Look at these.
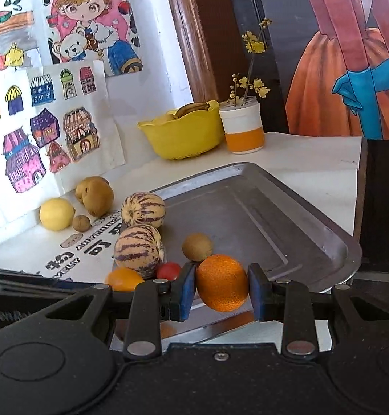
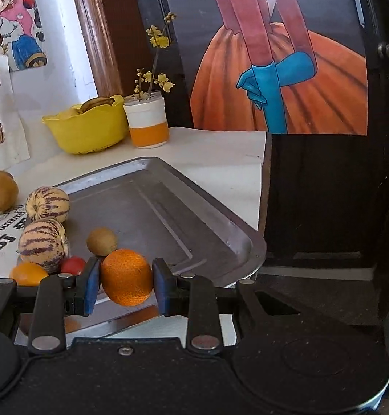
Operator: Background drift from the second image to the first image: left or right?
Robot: Right.
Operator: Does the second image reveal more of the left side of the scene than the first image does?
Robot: No.
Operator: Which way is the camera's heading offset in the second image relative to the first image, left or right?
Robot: Right.
